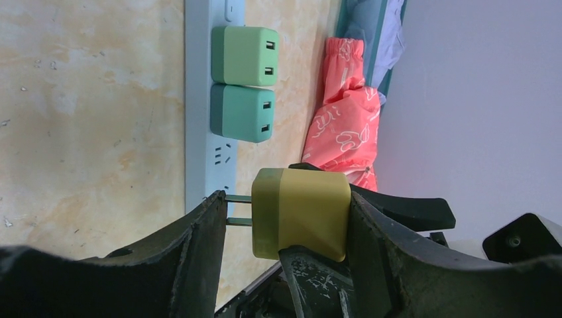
* **farther object (point column 46, row 121 | point column 197, row 120):** point column 197, row 120
* **sensor-to-point column 442, row 255 distance (inches):** 2.7
* **point column 324, row 59 depth (inches):** 19.9
